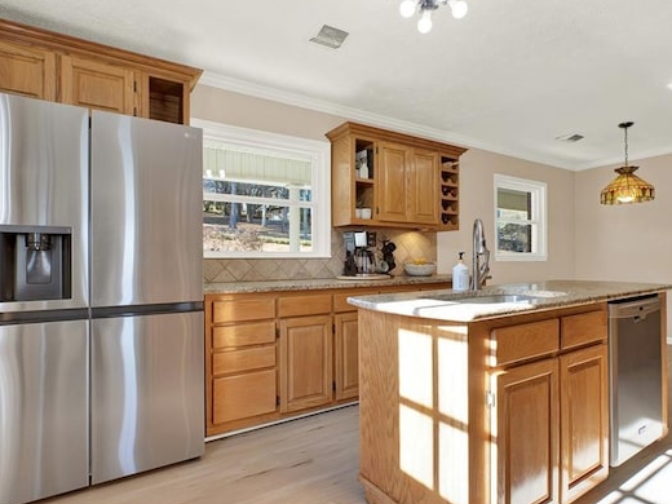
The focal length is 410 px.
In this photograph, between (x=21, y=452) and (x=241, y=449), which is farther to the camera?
(x=241, y=449)

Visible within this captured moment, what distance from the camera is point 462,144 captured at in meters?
4.95

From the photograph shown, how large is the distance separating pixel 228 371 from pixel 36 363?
1.05 m

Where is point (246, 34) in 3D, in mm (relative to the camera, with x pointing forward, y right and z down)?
(2640, -574, -1392)

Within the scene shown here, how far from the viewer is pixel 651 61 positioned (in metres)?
2.98

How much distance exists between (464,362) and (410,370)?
0.28m

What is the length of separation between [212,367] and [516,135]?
13.9 feet

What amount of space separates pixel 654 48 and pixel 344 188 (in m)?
2.41

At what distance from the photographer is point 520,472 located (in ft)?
5.19

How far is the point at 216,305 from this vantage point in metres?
2.62

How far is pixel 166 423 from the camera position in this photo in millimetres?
2265

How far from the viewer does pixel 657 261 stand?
5357 mm

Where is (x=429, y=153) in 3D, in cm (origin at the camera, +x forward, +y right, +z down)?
(408, 94, -98)

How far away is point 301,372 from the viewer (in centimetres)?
296

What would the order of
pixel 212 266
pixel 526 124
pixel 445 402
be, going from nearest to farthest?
1. pixel 445 402
2. pixel 212 266
3. pixel 526 124

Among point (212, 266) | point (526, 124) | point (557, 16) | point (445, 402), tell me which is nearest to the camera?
point (445, 402)

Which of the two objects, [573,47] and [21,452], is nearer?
[21,452]

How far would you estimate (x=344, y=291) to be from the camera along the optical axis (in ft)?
10.4

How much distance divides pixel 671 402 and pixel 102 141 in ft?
14.3

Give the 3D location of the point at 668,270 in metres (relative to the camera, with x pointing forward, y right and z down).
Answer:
(5.26, 4.32, 0.24)

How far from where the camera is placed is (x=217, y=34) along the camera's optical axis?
265 cm

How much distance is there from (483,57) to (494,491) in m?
2.73
